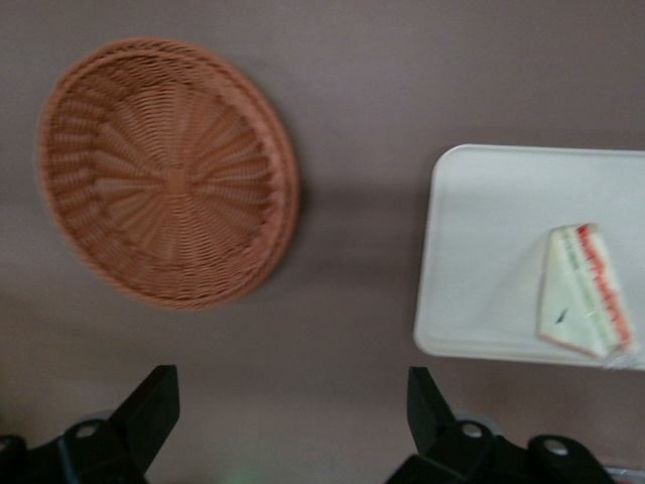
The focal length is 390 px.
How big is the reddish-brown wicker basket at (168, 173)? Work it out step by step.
Physical span ≈ 28.8 cm
Opposite edges: (83, 59), (254, 287)
Span in the image = √((254 − 83)² + (287 − 59)²) = 285 px
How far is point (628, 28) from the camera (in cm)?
38.2
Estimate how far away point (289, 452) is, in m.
0.59
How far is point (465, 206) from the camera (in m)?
0.45
